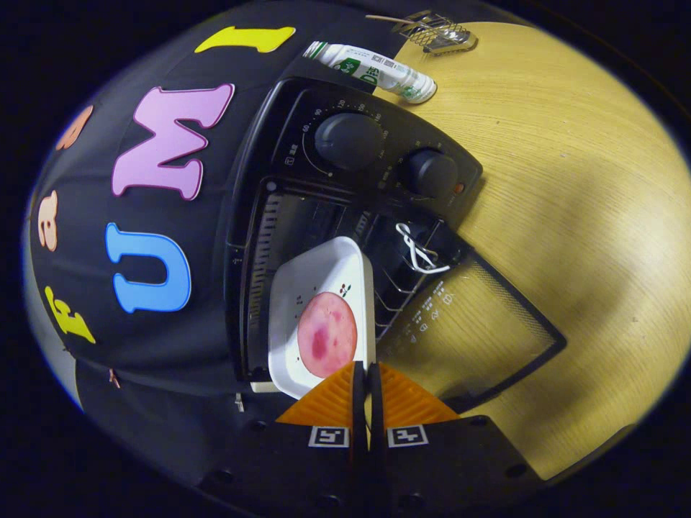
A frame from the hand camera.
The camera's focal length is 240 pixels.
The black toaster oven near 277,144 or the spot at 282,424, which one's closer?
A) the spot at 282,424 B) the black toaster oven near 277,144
A)
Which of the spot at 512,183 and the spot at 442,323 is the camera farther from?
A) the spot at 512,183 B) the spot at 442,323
B)
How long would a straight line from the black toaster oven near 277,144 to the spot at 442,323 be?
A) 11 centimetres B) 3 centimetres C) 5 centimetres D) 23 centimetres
D)
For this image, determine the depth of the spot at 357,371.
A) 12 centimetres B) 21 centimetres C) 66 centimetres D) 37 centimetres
A)
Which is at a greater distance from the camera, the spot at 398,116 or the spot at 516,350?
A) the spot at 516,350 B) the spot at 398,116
A)
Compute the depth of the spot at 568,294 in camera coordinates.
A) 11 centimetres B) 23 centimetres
A)
